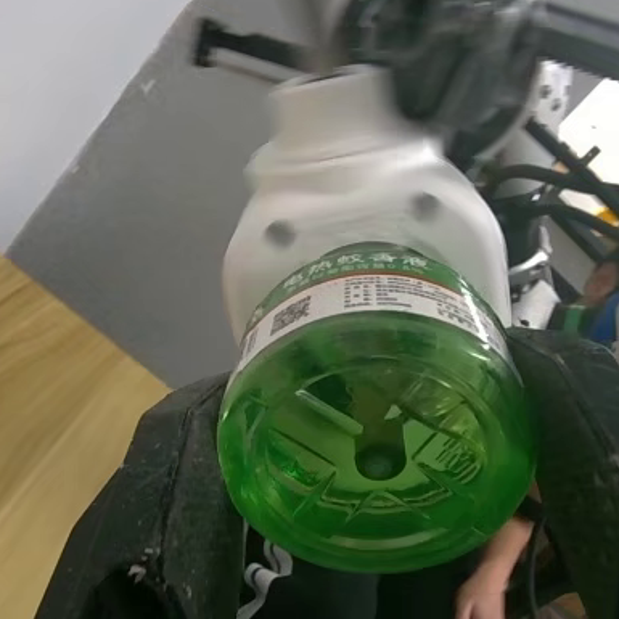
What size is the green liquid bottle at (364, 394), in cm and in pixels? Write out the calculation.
Physical span ~ 4.9 cm
Endpoints: (336, 251), (400, 569)
Span in pixels = sqrt((400 - 336)**2 + (569 - 251)**2) = 324 px
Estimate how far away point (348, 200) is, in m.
0.131
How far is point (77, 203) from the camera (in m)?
0.663
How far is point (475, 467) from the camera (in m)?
0.085
